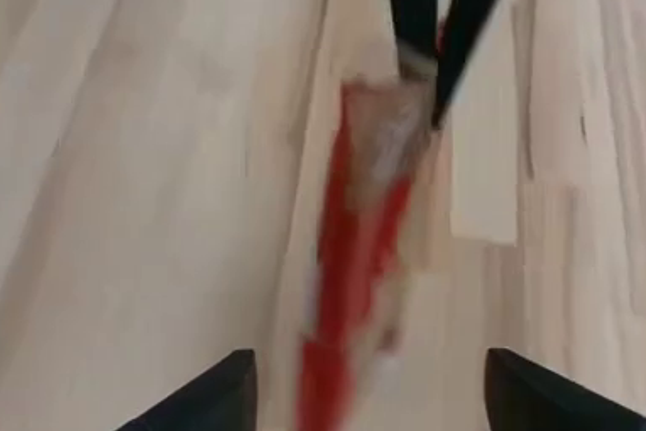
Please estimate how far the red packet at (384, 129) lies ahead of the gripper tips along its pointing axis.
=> Around 1.8 in forward.
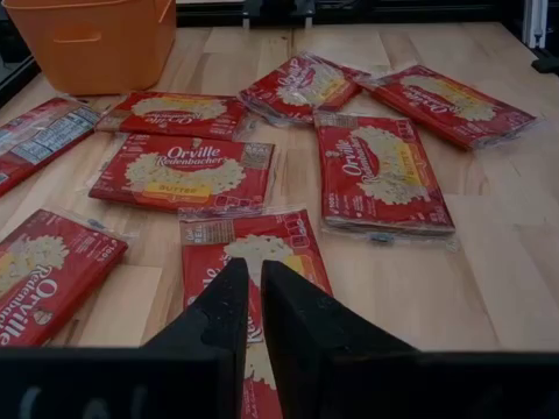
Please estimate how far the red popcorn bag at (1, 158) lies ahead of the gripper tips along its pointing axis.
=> Around 11.6 in forward.
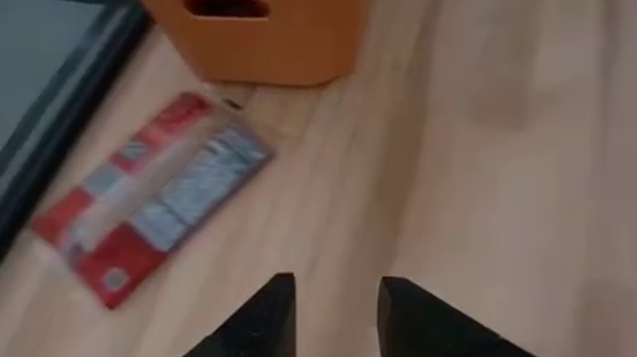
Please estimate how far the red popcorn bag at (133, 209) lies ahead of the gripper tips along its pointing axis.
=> Around 9.6 in forward.
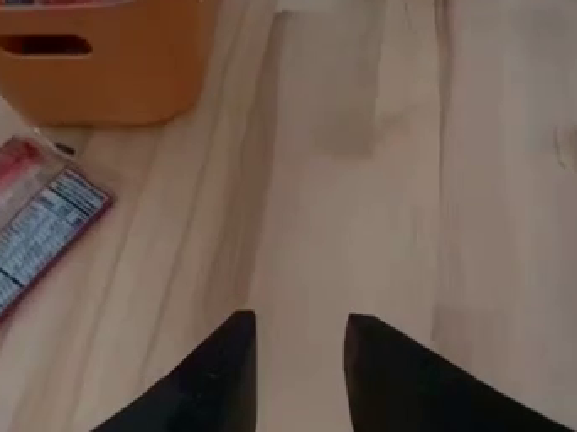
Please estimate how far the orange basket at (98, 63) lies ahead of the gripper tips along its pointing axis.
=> Around 10.4 in forward.
